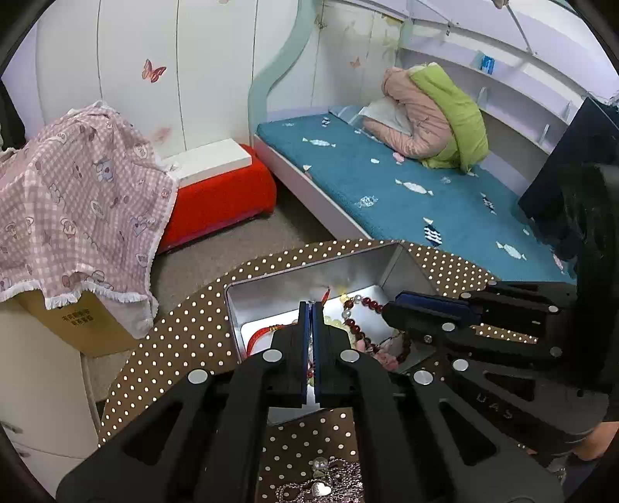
Measured from the camera, the surface at <387, 77> is 102cm away.
Between the surface at <250, 315> and the surface at <291, 187>, the distance is 93cm.
The vector from the surface at <354, 191> to the surface at <207, 241> has a length of 80cm.
In the comparison between the surface at <207, 241> and the surface at <354, 191>, the closer to the camera is the surface at <354, 191>.
Measured in 3D, the distance from the surface at <387, 77> to the surface at <108, 197> is 145cm.
Along the camera's viewing axis, the surface at <250, 315> is 19cm out.
In camera coordinates, the surface at <359, 99> has a depth of 143cm.
The range from the camera to the surface at <108, 197> is 61cm.
